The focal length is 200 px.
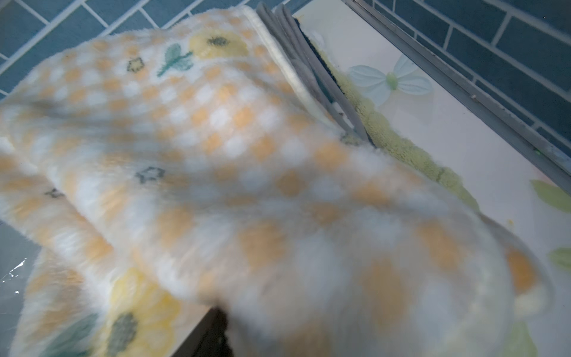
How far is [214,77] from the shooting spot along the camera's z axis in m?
0.153

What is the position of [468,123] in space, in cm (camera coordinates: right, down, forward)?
(21.3, -6.6, 23.5)

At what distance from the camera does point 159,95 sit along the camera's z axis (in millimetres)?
161

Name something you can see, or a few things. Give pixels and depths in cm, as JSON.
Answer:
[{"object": "blanket", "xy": [216, 154], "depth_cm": 12.6}]

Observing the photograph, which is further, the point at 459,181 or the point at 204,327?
the point at 459,181

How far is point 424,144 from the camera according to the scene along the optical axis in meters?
0.244

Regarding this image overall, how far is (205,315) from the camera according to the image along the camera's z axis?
78 millimetres

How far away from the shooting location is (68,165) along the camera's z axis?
0.359 ft

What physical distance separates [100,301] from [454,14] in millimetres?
469

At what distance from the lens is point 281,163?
115 millimetres

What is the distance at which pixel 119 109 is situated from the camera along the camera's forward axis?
157 millimetres

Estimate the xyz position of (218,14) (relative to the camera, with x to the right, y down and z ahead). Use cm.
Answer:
(-6.9, -15.8, 20.1)

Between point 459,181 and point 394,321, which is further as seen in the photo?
point 459,181

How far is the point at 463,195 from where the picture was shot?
200 mm

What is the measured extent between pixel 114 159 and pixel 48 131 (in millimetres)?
54

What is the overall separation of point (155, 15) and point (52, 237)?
0.401m

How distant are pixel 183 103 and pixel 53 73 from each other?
126mm
